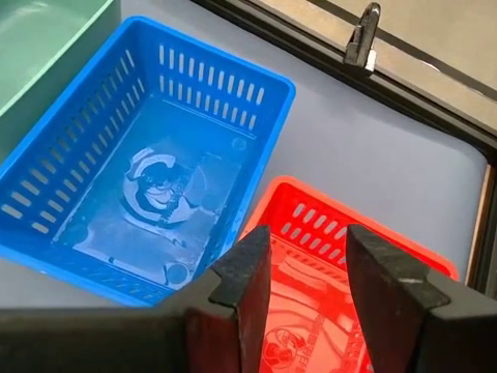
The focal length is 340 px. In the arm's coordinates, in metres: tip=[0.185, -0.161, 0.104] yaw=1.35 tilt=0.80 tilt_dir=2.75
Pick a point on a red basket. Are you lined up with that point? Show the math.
Red basket: at (313, 341)
Where the gripper would land if lowered vertically: (264, 289)
Offset right in the image ≈ 0.030 m
Offset up in the image ≈ -0.030 m
Image right, in the arm's axes = (cos(yaw), sin(yaw)) = (cos(1.35), sin(1.35)) = (0.219, 0.976)
Image up, in the arm's axes = (-sin(yaw), cos(yaw)) = (-0.976, 0.219)
Move = offset right · image right + offset up · image up = 0.030 · (0.219, 0.976) + (-0.030) · (-0.976, 0.219) = (0.036, 0.023) m
Goal = tip + move = (0.185, -0.161) + (0.036, 0.023) = (0.221, -0.138) m
Length of the move = √(0.036² + 0.023²) = 0.043 m
Lined up (within 0.02 m)? 0.043 ≥ 0.02, so no
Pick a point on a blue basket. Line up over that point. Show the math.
Blue basket: at (110, 206)
Where the gripper would land if lowered vertically: (264, 289)
Offset right in the image ≈ -0.099 m
Offset up in the image ≈ 0.047 m
Image right, in the arm's axes = (cos(yaw), sin(yaw)) = (cos(1.35), sin(1.35)) = (0.219, 0.976)
Image up, in the arm's axes = (-sin(yaw), cos(yaw)) = (-0.976, 0.219)
Move = offset right · image right + offset up · image up = -0.099 · (0.219, 0.976) + 0.047 · (-0.976, 0.219) = (-0.068, -0.086) m
Goal = tip + move = (0.185, -0.161) + (-0.068, -0.086) = (0.117, -0.247) m
Length of the move = √((-0.068)² + (-0.086)²) = 0.110 m
Lined up already (within 0.02 m)? 0.110 ≥ 0.02, so no
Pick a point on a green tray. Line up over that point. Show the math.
Green tray: at (23, 41)
Where the gripper would land if lowered vertically: (264, 289)
Offset right in the image ≈ -0.180 m
Offset up in the image ≈ 0.166 m
Image right, in the arm's axes = (cos(yaw), sin(yaw)) = (cos(1.35), sin(1.35)) = (0.219, 0.976)
Image up, in the arm's axes = (-sin(yaw), cos(yaw)) = (-0.976, 0.219)
Move = offset right · image right + offset up · image up = -0.180 · (0.219, 0.976) + 0.166 · (-0.976, 0.219) = (-0.201, -0.139) m
Goal = tip + move = (0.185, -0.161) + (-0.201, -0.139) = (-0.016, -0.300) m
Length of the move = √((-0.201)² + (-0.139)²) = 0.244 m
Lined up already (within 0.02 m)? 0.244 ≥ 0.02, so no
